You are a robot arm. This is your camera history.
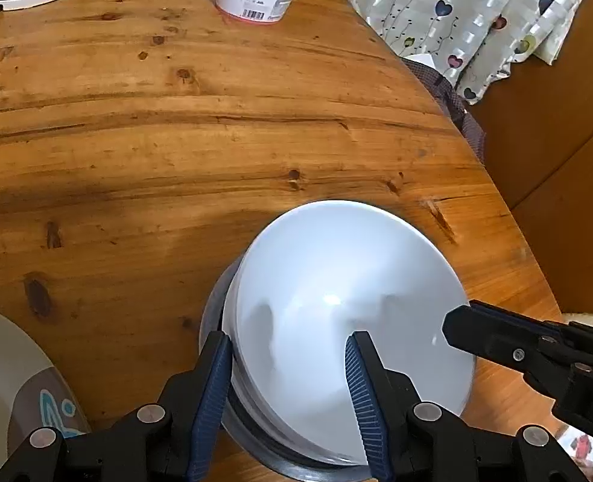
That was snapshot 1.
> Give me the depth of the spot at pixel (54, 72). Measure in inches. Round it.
about 10 inches
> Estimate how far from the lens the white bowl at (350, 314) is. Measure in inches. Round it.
about 7 inches
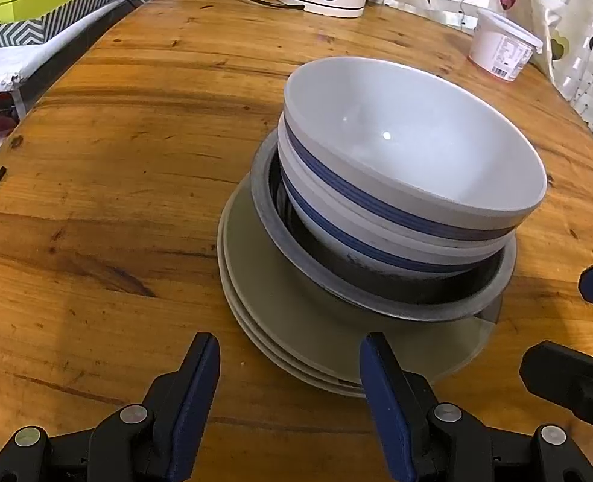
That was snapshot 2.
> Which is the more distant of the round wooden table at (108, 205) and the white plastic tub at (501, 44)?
the white plastic tub
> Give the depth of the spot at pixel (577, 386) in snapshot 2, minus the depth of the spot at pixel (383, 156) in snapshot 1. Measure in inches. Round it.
-10 inches
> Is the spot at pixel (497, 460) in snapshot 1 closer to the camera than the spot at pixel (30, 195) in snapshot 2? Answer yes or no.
yes
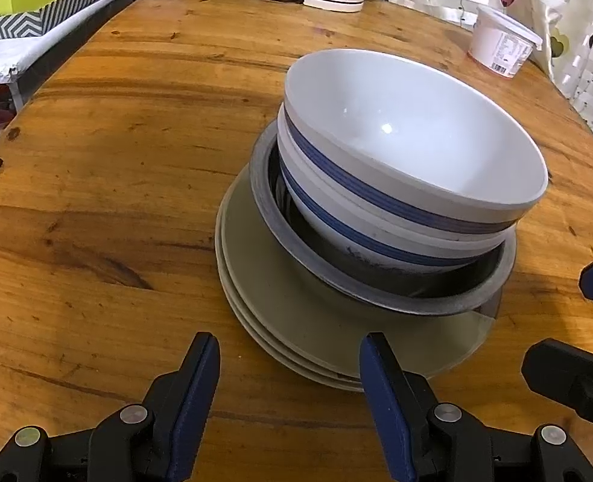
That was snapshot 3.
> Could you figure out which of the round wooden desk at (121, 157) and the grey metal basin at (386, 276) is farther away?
the round wooden desk
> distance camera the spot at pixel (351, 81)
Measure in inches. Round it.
about 6 inches
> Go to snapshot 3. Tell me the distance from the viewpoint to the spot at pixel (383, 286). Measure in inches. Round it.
about 5 inches
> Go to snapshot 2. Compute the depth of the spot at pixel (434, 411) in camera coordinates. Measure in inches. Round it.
about 3 inches
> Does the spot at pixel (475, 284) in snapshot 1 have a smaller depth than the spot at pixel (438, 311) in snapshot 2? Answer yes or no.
no
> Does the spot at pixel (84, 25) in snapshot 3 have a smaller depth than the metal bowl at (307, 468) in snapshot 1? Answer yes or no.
no
